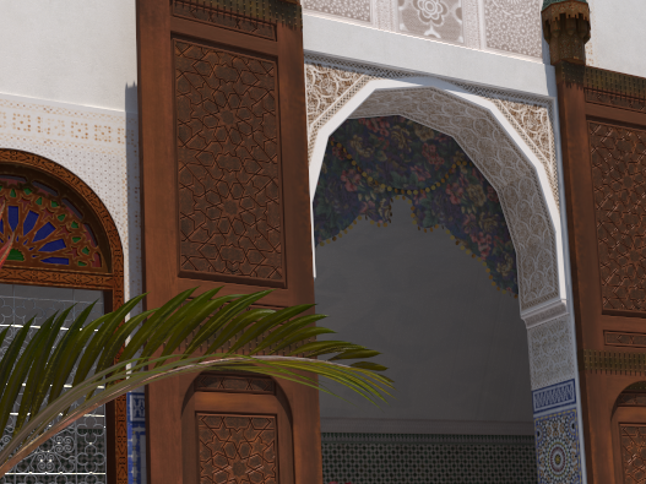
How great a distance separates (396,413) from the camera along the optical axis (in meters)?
6.22

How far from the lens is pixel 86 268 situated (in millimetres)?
3312

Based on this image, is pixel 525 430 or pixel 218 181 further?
pixel 525 430

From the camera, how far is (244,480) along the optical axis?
10.6 ft

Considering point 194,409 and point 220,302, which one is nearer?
point 220,302

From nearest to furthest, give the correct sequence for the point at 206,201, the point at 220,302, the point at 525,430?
the point at 220,302 → the point at 206,201 → the point at 525,430

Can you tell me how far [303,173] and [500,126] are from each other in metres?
0.91

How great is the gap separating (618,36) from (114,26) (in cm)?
210

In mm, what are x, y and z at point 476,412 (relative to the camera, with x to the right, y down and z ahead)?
(934, 1030, 6450)

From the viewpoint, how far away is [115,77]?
353 cm

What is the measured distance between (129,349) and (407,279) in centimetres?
421

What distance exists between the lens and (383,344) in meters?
6.31

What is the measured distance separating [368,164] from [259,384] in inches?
45.4

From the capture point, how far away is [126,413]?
3205mm

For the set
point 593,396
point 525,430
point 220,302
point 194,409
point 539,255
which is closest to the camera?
point 220,302

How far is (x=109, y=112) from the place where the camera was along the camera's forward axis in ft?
11.4

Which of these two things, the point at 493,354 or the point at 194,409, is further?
the point at 493,354

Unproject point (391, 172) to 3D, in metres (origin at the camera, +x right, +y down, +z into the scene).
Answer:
(0.26, -0.26, 4.19)

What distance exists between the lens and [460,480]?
6266mm

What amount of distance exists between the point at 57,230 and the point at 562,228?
1.89 m

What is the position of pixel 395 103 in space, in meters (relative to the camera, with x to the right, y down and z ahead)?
(0.27, -0.50, 4.13)

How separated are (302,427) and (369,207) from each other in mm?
1066

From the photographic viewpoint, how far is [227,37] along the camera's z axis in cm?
363
